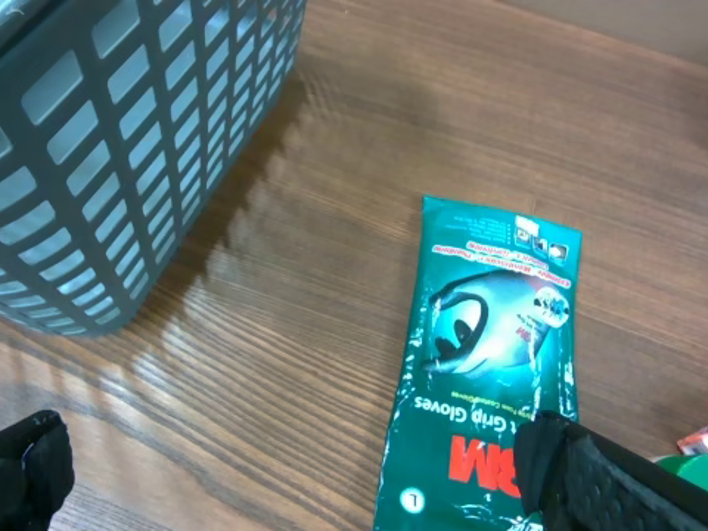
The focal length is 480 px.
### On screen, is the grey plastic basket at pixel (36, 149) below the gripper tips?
No

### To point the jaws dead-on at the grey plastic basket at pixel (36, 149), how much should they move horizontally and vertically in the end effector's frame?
Left: 9.2 centimeters, then up: 3.6 centimeters

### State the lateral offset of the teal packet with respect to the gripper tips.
Right: 13.9 centimeters

